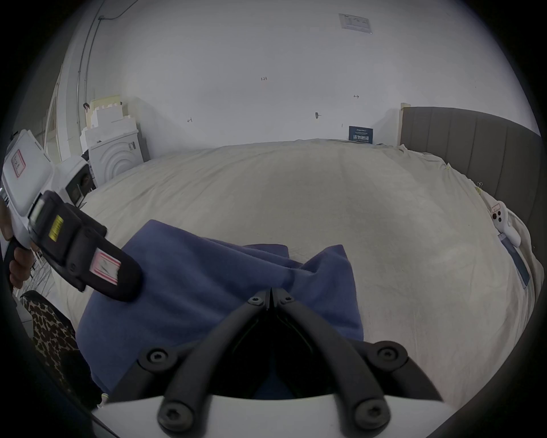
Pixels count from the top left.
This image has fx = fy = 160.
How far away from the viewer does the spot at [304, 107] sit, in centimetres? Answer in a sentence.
The estimated depth of the spot at [304, 107] from the camera is 89.3 centimetres.

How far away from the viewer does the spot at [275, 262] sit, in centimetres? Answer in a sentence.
The estimated depth of the spot at [275, 262] from the camera is 14.8 centimetres.

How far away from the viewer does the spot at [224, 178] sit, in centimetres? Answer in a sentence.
The estimated depth of the spot at [224, 178] from the camera is 37.9 centimetres.

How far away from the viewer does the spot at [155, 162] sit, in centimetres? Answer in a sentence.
The estimated depth of the spot at [155, 162] from the camera is 87.4 centimetres.

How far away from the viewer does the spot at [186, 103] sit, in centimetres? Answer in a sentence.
The estimated depth of the spot at [186, 103] from the camera is 96.0 centimetres.

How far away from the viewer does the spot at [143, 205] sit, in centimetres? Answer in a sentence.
The estimated depth of the spot at [143, 205] from the camera is 30.2 centimetres.

